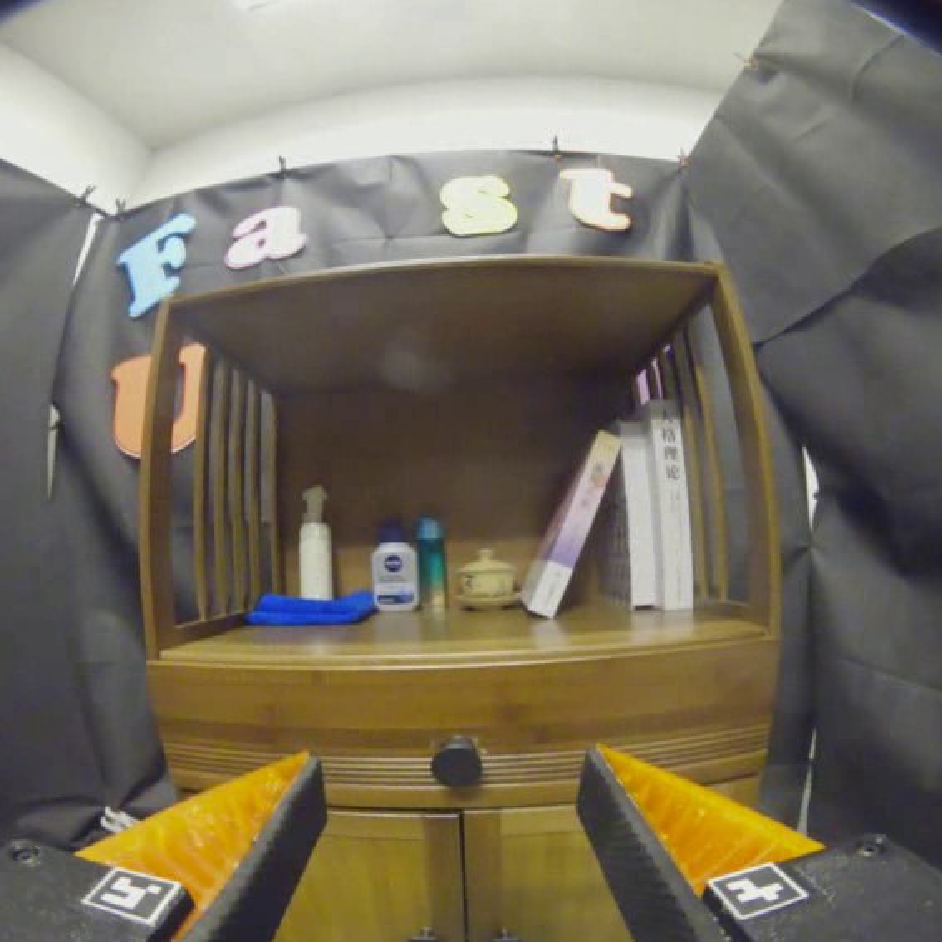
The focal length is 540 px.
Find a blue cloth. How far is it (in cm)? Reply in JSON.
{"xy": [279, 612], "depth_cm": 61.7}
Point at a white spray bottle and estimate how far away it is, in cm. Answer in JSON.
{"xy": [316, 545], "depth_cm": 72.1}
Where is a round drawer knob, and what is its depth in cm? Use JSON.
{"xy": [457, 761], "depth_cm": 35.5}
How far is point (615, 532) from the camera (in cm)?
64.6
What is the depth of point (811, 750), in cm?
86.5
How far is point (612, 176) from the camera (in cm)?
118.1
